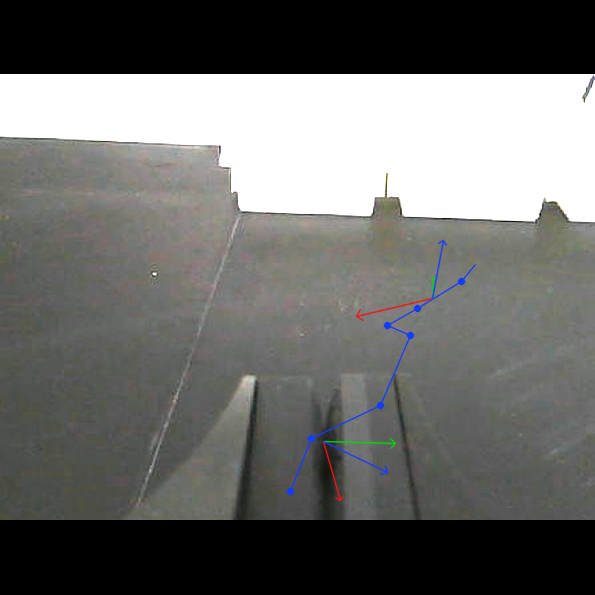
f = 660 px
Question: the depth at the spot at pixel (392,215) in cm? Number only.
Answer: 62.7

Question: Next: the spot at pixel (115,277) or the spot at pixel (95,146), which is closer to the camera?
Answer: spot at pixel (115,277)

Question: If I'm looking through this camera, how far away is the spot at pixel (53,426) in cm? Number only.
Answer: 37.1

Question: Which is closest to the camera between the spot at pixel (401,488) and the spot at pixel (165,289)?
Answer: spot at pixel (401,488)

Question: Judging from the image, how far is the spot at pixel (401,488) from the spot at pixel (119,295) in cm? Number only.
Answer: 43.3

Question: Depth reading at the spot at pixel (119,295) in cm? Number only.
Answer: 49.2

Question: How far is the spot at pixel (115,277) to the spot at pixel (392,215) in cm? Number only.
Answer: 26.4

